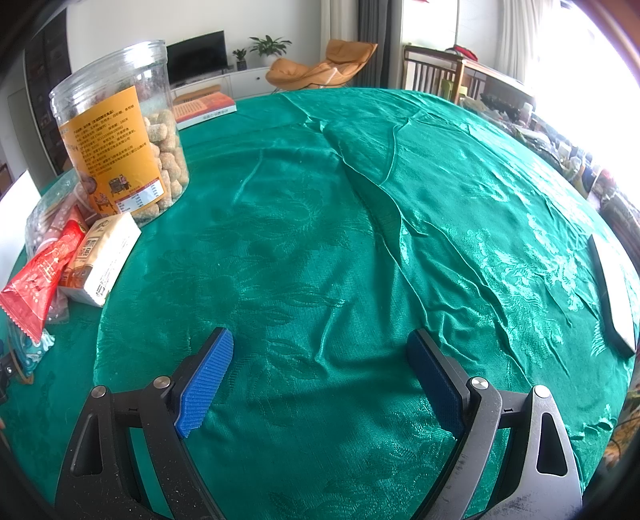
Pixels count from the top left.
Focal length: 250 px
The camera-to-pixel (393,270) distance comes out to 12.2 cm.
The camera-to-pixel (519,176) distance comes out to 20.9 cm.
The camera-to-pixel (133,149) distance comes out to 11.4 cm.
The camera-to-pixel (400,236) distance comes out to 13.7 cm.
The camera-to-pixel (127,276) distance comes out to 12.5 cm.
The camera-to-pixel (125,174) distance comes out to 12.1 cm.
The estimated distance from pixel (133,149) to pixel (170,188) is 5.0 cm.
